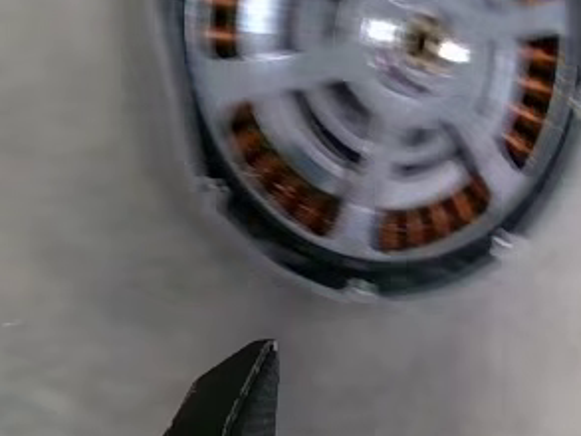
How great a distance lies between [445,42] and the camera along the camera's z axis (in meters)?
0.134

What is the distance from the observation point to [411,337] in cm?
15.5

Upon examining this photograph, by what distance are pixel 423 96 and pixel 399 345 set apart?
5.0cm

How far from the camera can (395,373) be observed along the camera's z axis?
153 mm

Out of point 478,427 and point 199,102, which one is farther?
point 478,427

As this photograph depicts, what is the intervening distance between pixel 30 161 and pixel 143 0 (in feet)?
0.096

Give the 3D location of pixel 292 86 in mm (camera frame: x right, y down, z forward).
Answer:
(1, -21, 126)

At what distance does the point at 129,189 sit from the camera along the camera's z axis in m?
0.122

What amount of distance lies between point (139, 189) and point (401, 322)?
0.059m

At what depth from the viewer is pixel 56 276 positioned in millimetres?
119

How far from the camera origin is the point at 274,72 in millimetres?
124

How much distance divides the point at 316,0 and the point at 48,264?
0.058 m

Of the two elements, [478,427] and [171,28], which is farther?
[478,427]

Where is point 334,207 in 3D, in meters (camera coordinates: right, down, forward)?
(0.007, -0.002, 0.132)

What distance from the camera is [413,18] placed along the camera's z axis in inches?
5.18

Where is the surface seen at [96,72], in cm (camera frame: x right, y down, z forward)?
(-2.8, -2.1, 11.9)

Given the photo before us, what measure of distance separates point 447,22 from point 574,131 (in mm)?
37

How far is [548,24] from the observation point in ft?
0.471

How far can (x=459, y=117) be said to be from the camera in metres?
0.138

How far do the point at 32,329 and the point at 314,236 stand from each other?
0.150 feet
